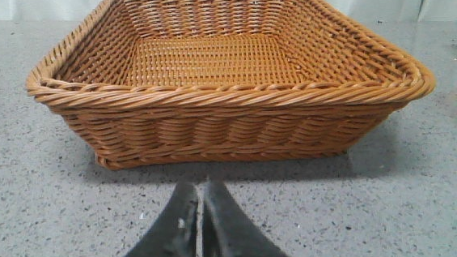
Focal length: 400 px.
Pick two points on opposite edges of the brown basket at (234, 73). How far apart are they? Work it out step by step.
Real size ≈ 23.6 cm
Edges: (26, 85), (419, 62)
Apparent size = √((419 − 26)² + (85 − 62)²) = 394 px
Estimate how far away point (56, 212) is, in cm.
23.1
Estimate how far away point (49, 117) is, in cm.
33.7
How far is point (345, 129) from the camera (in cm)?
24.8
